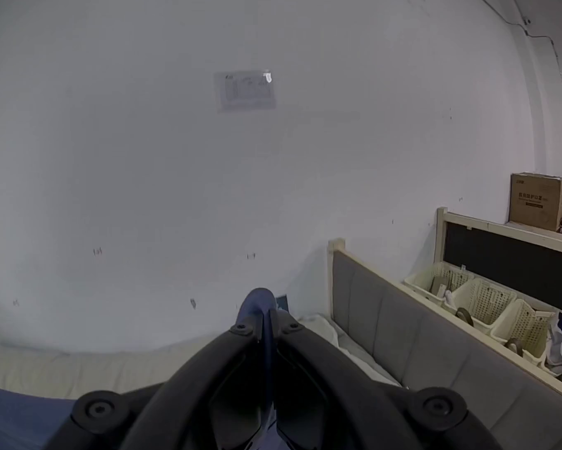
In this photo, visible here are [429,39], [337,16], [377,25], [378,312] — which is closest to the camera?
[378,312]

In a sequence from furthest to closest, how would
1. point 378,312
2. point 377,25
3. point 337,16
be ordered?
point 377,25, point 337,16, point 378,312

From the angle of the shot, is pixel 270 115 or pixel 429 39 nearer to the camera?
pixel 270 115

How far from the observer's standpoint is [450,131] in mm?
1159

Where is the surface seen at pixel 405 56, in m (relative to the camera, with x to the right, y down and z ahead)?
(0.697, -0.906, 0.953)

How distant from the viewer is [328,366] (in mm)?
64

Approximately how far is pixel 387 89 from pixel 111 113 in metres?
1.22

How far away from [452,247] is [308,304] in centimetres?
98.8

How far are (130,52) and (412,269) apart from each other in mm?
1750

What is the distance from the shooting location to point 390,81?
0.95 meters

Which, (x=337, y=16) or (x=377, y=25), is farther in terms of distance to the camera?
(x=377, y=25)

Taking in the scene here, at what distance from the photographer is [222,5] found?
652 mm

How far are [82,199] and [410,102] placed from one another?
158.0 cm

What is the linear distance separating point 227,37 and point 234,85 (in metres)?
0.21

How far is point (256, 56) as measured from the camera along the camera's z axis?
2.481 ft

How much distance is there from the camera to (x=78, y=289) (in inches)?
28.12

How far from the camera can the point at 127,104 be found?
2.143 feet

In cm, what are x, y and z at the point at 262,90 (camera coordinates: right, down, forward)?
(-6.5, -51.2, 79.9)

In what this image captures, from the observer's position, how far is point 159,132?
720mm

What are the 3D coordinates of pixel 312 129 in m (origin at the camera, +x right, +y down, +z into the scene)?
(0.129, -0.383, 0.892)

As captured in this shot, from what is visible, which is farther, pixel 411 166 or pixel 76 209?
pixel 411 166

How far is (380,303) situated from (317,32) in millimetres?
1089

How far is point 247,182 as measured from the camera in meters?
0.86
